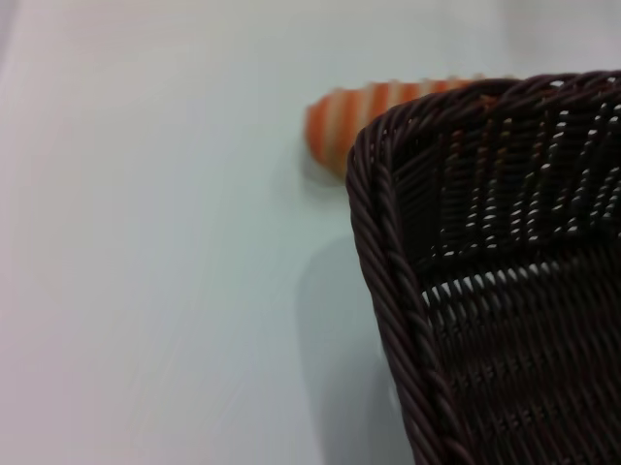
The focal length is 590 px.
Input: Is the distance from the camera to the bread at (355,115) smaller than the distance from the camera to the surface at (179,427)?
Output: No.
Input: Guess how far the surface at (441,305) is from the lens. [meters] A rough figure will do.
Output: About 0.37 meters.
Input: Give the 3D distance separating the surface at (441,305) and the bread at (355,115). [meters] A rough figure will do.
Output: About 0.15 meters.
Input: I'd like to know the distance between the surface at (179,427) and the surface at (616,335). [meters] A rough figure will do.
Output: About 0.27 meters.
